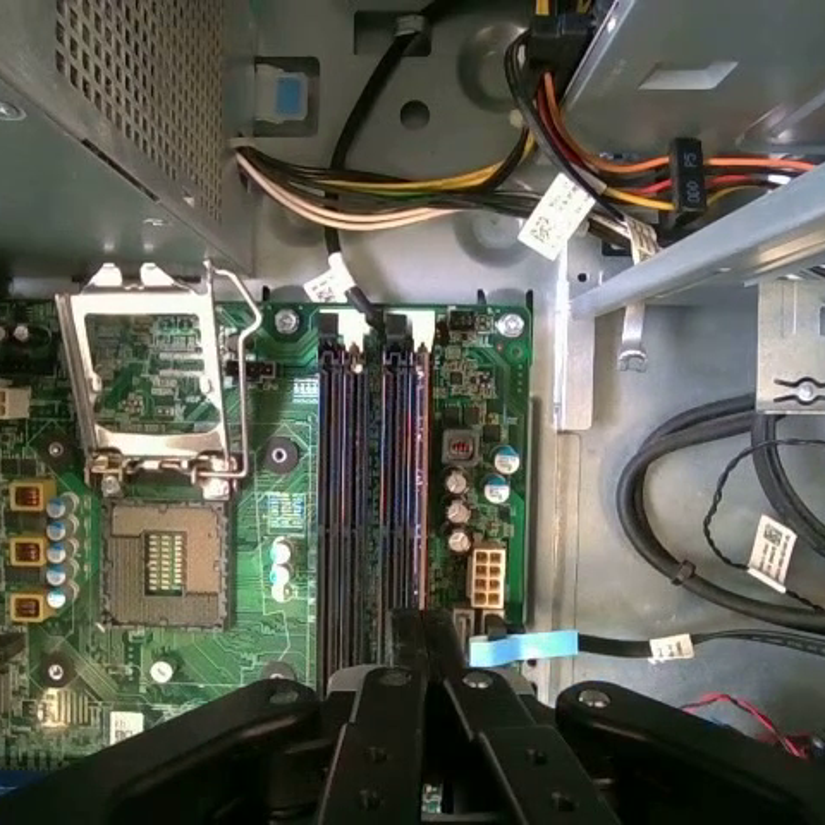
**Is it false that the open CPU socket sits left of the photo's centre?
A) yes B) no**
B)

**Would a gripper starting at the left edge of the image have less or more risk of hitting the open CPU socket than one at the right edge?
A) less B) more**
B)

